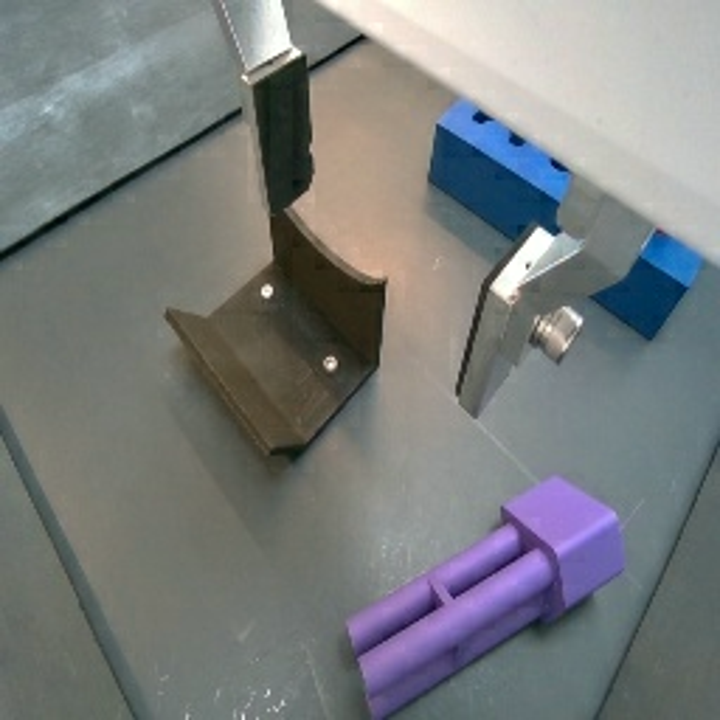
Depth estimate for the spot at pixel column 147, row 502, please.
Estimated at 29.1 cm.
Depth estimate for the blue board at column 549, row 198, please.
Estimated at 36.2 cm.
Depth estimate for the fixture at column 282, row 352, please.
Estimated at 33.8 cm.
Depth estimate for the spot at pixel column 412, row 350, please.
Estimated at 35.1 cm.
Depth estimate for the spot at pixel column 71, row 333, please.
Estimated at 35.1 cm.
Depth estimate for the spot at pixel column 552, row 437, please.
Estimated at 31.9 cm.
